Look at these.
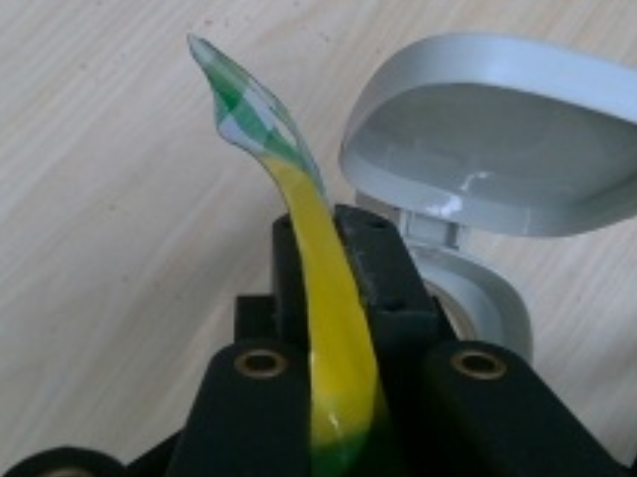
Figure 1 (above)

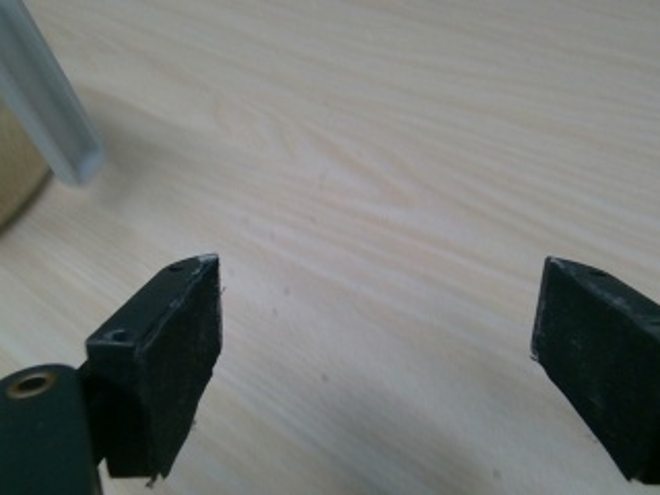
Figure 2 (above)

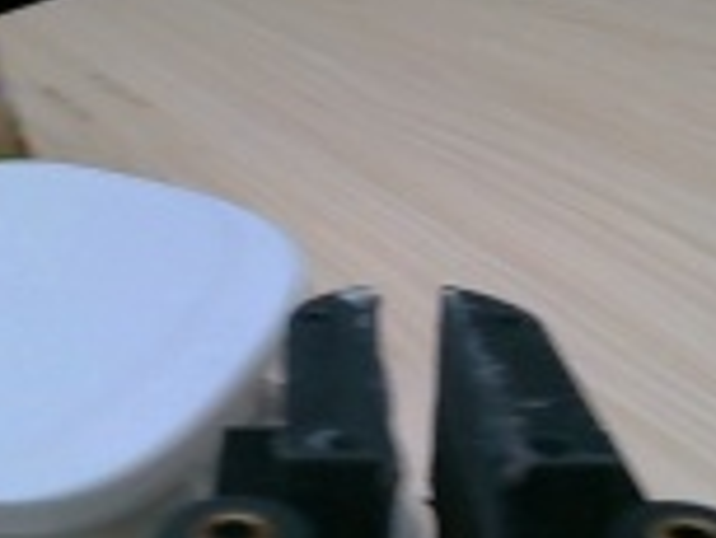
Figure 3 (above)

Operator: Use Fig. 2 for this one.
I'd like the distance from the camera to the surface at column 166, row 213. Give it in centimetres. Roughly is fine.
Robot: 18
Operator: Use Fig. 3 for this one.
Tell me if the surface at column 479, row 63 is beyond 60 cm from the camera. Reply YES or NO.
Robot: NO
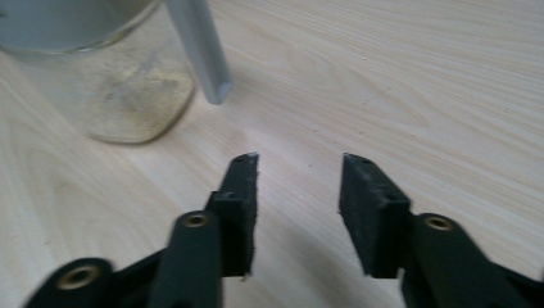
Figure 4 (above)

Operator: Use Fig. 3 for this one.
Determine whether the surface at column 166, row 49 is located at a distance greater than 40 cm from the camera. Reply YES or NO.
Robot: YES
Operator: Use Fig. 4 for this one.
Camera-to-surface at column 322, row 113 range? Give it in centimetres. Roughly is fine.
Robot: 18
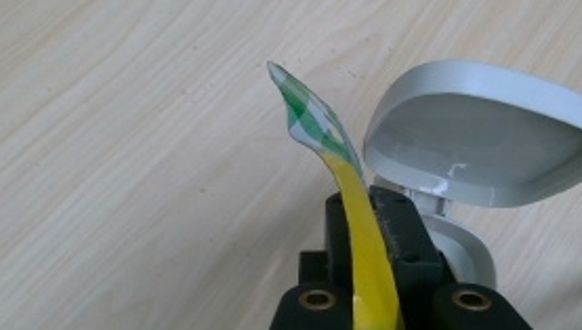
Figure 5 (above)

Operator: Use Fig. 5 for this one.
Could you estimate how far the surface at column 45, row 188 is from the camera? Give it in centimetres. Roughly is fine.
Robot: 29
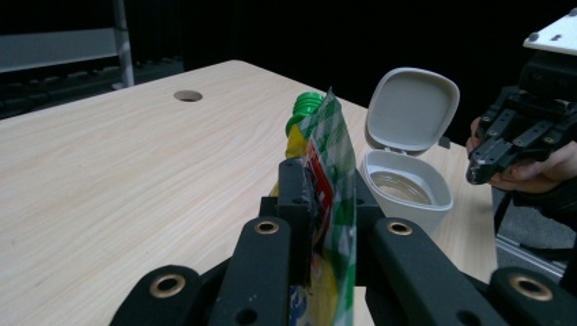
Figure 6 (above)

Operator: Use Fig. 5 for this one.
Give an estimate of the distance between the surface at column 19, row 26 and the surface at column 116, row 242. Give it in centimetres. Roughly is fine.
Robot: 16
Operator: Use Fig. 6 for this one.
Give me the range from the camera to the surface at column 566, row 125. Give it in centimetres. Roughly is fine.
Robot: 25
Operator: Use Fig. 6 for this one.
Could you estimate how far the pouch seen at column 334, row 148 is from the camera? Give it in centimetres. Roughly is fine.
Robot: 9
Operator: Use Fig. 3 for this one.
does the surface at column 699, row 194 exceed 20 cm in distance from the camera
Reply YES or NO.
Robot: YES
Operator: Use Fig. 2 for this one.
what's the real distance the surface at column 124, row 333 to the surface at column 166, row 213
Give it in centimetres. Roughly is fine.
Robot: 12
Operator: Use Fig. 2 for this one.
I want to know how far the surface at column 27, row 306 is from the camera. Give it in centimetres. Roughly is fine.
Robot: 15
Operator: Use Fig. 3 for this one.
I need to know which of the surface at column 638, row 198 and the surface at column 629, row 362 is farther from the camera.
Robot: surface at column 638, row 198
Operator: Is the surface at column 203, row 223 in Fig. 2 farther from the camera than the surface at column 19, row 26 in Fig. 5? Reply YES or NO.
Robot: NO
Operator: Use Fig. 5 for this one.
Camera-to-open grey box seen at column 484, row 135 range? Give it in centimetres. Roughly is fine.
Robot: 16
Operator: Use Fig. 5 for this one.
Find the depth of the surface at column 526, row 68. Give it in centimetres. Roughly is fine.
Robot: 34
